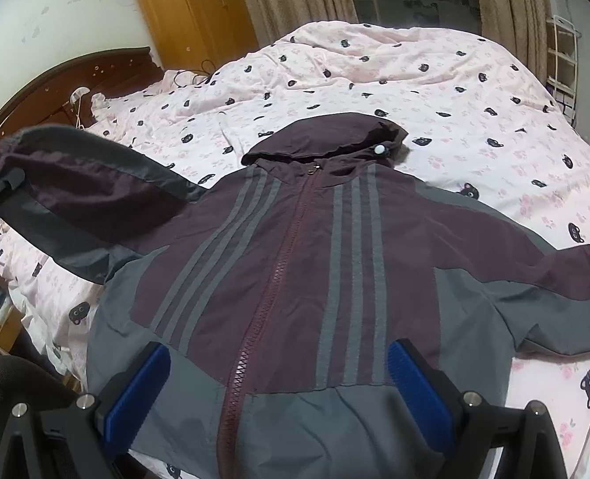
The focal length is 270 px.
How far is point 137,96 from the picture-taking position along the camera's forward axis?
3.833ft

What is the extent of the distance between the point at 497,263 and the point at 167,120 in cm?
102.5

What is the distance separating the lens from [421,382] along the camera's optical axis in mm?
74

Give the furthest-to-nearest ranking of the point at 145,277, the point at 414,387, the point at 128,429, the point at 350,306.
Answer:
the point at 145,277, the point at 350,306, the point at 414,387, the point at 128,429

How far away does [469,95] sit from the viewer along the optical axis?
0.498m

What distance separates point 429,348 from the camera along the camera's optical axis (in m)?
0.159

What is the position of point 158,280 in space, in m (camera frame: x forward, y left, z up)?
(0.242, 0.135, -0.039)

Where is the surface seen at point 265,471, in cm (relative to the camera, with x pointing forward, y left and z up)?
(12.8, 1.7, -15.0)

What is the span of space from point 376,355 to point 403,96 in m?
0.592

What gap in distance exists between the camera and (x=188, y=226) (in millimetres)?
298

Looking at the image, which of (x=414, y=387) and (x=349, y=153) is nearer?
(x=414, y=387)

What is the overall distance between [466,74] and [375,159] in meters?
0.557

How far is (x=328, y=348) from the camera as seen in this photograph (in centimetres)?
17.5

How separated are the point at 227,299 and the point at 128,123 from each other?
3.667 ft

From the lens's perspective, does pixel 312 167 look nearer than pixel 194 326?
No

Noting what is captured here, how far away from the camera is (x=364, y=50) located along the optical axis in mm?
675

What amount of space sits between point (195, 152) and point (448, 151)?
49.7cm

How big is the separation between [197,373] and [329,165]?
273 mm

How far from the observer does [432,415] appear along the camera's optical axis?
0.208ft

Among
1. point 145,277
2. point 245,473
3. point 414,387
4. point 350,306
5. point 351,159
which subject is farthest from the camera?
point 351,159

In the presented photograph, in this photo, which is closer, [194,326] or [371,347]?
[371,347]

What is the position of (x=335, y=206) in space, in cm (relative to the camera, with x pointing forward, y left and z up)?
(27.7, -4.2, 3.4)

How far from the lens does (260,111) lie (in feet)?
2.180
